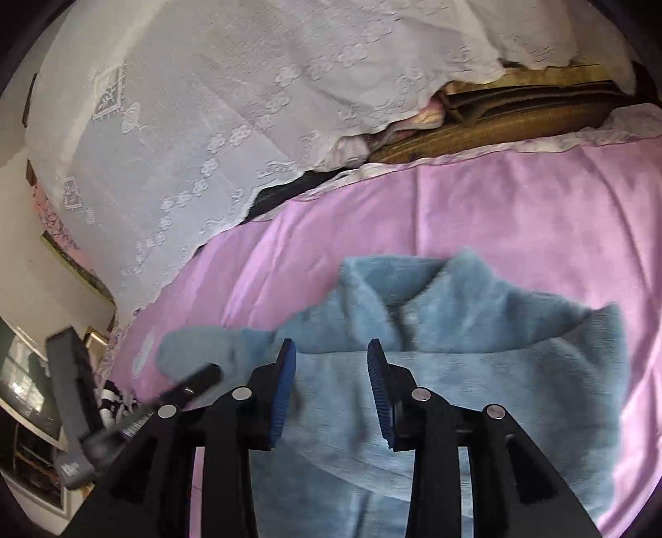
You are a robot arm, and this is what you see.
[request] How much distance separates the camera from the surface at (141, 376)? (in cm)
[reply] ~44.5 centimetres.
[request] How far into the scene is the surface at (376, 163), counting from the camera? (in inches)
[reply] ~16.0 inches.
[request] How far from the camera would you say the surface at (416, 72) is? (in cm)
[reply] ~28.7 centimetres.
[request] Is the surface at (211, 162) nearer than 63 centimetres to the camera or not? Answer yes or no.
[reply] Yes.
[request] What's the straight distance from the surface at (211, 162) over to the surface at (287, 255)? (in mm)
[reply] ~314 millimetres.
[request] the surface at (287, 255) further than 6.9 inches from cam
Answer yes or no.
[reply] Yes.
